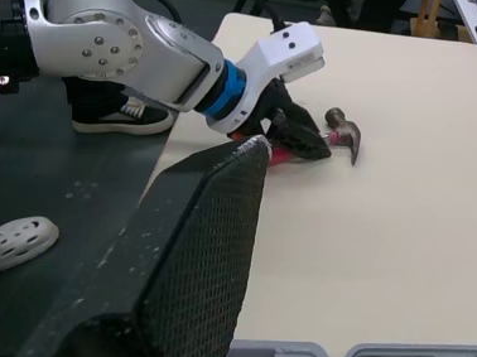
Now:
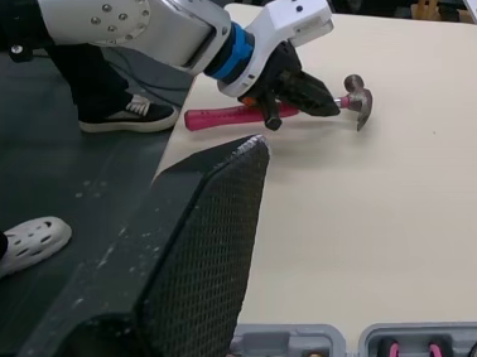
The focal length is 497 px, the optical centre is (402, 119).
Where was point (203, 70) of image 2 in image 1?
moved
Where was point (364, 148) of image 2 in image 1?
[356, 167]
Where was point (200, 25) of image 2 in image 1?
moved
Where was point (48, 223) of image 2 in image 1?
[36, 223]
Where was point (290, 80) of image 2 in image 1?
moved
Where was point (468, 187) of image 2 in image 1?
[459, 208]
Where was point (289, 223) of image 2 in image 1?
[279, 238]
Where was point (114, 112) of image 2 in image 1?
[108, 114]
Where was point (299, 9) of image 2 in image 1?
moved
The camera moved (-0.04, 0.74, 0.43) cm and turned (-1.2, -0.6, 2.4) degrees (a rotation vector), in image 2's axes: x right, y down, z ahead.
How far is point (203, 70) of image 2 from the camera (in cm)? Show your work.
Same point in image 1: it moved, so can't triangulate
Depth by eye ~ 41.7 cm
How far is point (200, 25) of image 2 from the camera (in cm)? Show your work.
Same point in image 1: it moved, so can't triangulate
Depth by eye ~ 38.2 cm
